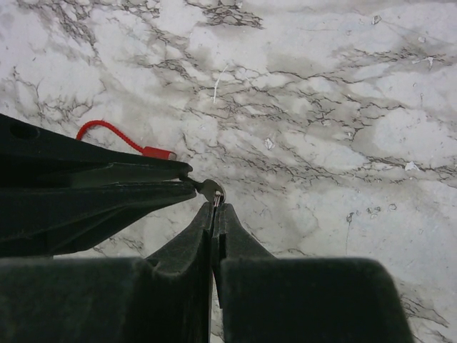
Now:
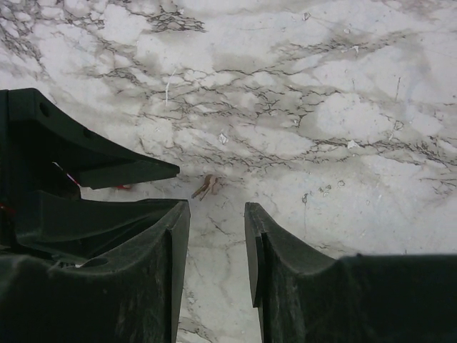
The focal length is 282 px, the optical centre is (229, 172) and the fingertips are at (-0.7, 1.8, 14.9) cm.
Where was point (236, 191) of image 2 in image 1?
[277, 200]
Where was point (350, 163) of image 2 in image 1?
[406, 187]
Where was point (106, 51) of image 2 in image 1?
[159, 41]
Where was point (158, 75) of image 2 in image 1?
[208, 70]
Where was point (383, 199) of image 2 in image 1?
[440, 231]
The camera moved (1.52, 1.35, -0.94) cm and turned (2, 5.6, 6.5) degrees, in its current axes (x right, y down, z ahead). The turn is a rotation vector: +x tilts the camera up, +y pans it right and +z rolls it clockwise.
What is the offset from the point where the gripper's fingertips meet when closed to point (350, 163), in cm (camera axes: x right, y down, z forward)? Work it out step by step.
In image 1: (406, 187)
Lens distortion: small
With the camera's turn undone = (406, 187) rotated by (-2, -5.6, -6.5) degrees = (371, 178)
Disparity in x = 371 - 350 = 21 px
Pixels from centre = 371 - 229 = 142 px
Depth = (focal length * move right - pixels from centre * move ahead) / disparity = (282 * 1.52 - 142 * (-0.94)) / 21 = (428.64 - (-133.48)) / 21 = 562.12 / 21 = 26.8 cm
Right of the camera = (x - centre x) * depth / focal length = (350 - 229) * 26.8 / 282 = 11.5 cm
Down from the camera = (y - centre y) * depth / focal length = (163 - 172) * 26.8 / 282 = -0.9 cm
From the fingertips = (right, down, depth) - fingertips = (11.5, -0.9, 26.8) - (-0.7, 1.8, 14.9) = (12.2, -2.7, 11.9) cm
Would closing now pinch that exact spot? no
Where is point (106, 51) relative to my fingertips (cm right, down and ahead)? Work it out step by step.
In image 1: (159, 41)
Lens distortion: small
With the camera's turn undone = (159, 41) rotated by (-2, -5.6, -6.5) degrees = (116, 59)
Disparity in x = 116 - 106 = 10 px
Pixels from centre = 116 - 229 = -113 px
Depth = (focal length * move right - pixels from centre * move ahead) / disparity = (282 * 1.52 - (-113) * (-0.94)) / 10 = (428.64 - 106.22) / 10 = 322.42 / 10 = 32.2 cm
Right of the camera: about -14.3 cm
Down from the camera: about -14.0 cm
From the fingertips = (right, down, depth) - fingertips = (-14.3, -14.0, 32.2) - (-0.7, 1.8, 14.9) = (-13.6, -15.8, 17.3) cm
Would closing now pinch that exact spot? no
